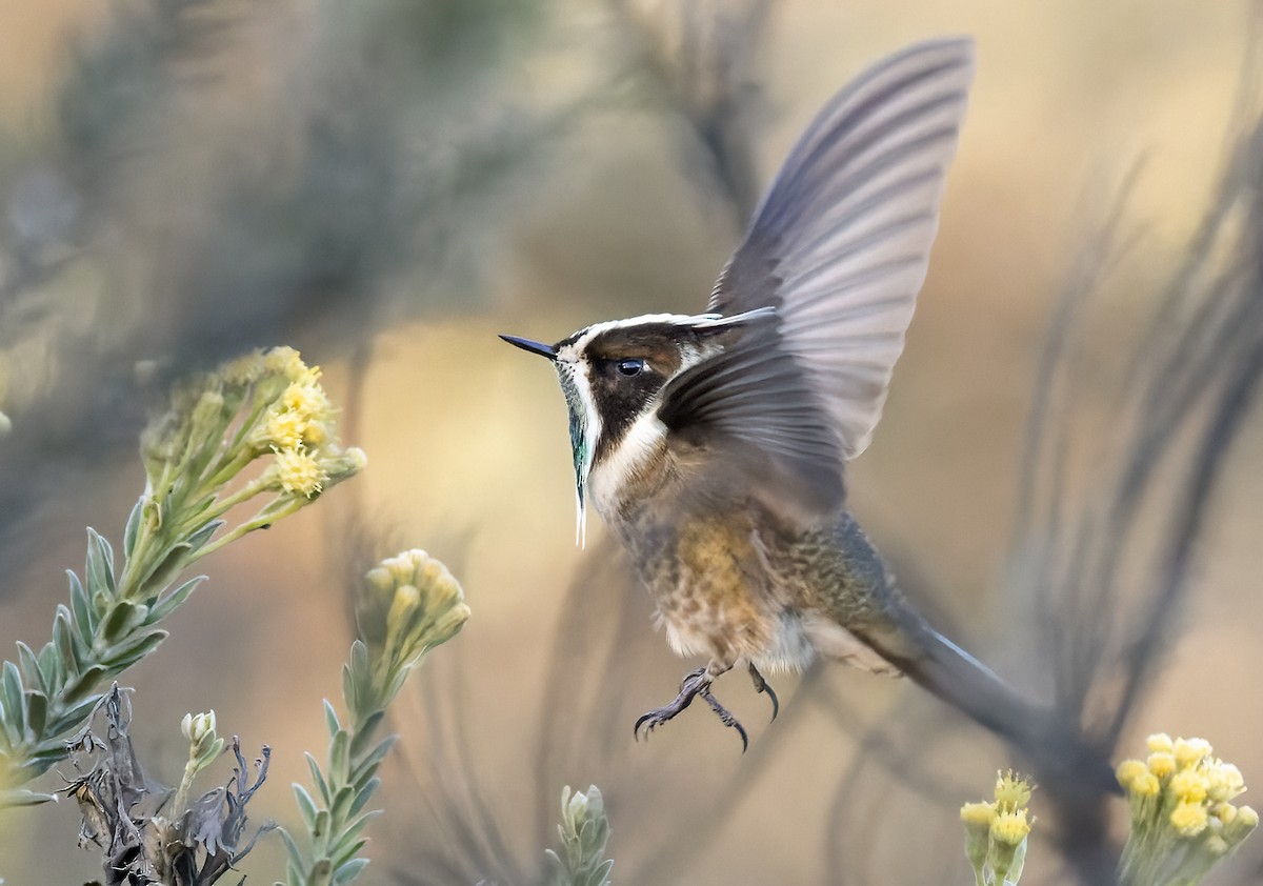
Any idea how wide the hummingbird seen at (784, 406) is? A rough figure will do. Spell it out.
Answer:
Fifty-six millimetres.
